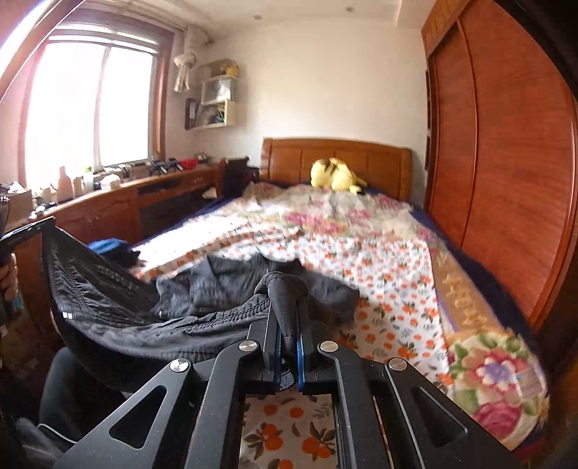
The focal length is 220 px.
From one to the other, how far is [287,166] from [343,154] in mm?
550

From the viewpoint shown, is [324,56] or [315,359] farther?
[324,56]

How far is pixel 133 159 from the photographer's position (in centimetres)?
160.4

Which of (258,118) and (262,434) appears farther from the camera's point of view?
(258,118)

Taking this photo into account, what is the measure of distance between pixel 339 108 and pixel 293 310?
2262 mm

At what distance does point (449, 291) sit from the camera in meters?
0.52

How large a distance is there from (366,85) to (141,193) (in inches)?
86.33

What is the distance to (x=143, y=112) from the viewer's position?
5.018ft

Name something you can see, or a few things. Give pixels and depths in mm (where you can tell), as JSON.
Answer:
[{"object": "headboard", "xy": [361, 158], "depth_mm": 1872}, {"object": "yellow plush toy", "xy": [336, 177], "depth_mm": 1782}, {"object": "bed", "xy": [379, 260], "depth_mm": 762}, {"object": "black jacket", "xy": [202, 289]}]

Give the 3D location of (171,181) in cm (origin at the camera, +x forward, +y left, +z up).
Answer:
(159.4, 95.2, 53.4)

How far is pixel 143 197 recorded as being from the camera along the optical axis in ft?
4.36

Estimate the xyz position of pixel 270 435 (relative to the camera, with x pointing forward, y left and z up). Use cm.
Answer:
(22.8, 2.4, -26.7)

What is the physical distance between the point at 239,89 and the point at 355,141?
1416 mm

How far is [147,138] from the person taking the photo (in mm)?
1686

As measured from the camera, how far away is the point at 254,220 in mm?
1183

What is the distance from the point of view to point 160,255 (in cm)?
76.9

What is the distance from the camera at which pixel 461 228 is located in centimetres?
89.4

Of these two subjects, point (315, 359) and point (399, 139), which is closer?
point (315, 359)
